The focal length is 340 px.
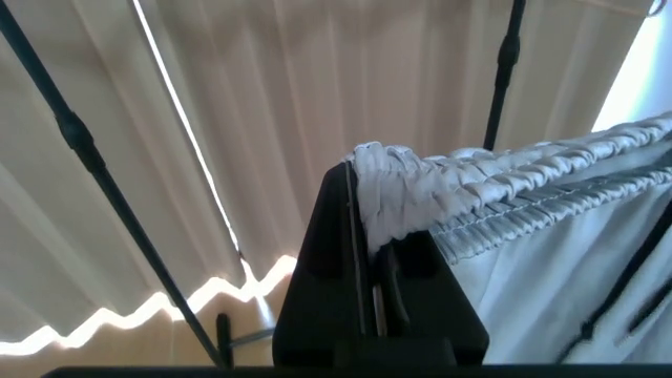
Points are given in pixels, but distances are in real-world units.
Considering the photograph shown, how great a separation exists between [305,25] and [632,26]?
1026mm

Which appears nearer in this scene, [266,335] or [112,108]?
[112,108]

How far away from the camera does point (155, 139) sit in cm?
86.5

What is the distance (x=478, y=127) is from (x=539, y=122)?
0.24 meters

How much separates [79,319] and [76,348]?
3.42 inches

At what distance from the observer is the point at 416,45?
894 millimetres

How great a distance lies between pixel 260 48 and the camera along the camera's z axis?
790mm

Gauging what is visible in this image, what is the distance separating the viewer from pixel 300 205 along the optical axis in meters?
1.10

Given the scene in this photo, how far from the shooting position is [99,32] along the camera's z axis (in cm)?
70.6

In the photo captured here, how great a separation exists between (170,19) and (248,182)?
0.46 meters

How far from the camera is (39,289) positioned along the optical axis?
101.9 cm

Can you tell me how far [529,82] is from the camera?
108.4cm

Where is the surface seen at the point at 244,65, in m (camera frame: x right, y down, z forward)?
(-0.208, -0.281, 0.805)

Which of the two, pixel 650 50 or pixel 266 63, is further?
pixel 650 50

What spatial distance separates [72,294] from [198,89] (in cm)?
81.9

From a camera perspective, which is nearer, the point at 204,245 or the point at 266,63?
the point at 266,63

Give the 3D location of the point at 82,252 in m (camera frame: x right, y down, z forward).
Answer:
(-0.724, 0.192, 0.991)

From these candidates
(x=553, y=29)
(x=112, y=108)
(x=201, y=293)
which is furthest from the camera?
(x=201, y=293)

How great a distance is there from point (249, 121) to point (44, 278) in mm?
783

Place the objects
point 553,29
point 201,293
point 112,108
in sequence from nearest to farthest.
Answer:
1. point 112,108
2. point 553,29
3. point 201,293

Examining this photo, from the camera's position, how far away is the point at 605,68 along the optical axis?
1138mm

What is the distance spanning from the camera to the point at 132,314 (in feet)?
3.91

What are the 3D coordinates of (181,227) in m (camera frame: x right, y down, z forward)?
(-0.467, 0.126, 1.057)
